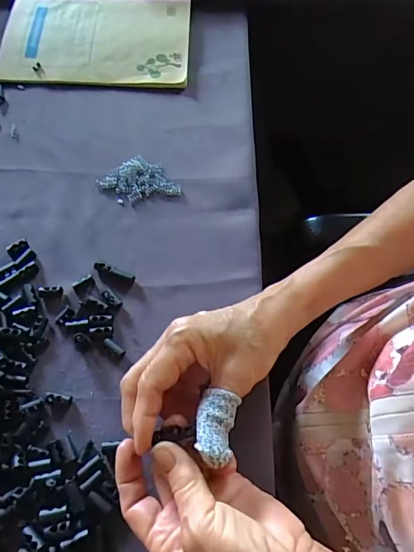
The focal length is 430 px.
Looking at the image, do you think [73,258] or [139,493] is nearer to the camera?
[139,493]

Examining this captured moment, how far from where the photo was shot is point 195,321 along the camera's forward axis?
0.273 metres

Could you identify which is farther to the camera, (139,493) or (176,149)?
(176,149)

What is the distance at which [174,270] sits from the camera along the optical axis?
1.214 feet

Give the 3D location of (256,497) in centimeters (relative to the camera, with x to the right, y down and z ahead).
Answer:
(3.1, 13.8, 26.9)

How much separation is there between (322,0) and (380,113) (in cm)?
20.2

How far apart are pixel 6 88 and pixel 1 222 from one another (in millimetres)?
175

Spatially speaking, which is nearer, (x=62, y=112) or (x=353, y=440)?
(x=353, y=440)

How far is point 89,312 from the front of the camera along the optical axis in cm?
34.4

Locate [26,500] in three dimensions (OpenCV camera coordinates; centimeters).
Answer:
(-12.0, 14.9, 28.6)

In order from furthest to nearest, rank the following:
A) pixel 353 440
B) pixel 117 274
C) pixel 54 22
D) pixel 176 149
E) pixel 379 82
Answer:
pixel 379 82
pixel 54 22
pixel 176 149
pixel 117 274
pixel 353 440

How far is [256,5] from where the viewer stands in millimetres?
531

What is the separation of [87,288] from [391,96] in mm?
512

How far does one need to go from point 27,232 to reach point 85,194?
63mm

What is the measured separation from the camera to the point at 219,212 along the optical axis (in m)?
0.395

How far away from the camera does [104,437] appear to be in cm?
30.8

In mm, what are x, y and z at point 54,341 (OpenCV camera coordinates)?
(-121, 52, 341)

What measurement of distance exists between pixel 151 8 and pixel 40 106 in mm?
185

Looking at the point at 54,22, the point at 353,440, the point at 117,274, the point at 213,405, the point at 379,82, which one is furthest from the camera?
the point at 379,82

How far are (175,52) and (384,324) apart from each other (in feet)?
1.216

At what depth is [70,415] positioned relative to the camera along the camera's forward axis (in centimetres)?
31.7

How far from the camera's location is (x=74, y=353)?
1.107ft

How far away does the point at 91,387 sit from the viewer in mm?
325
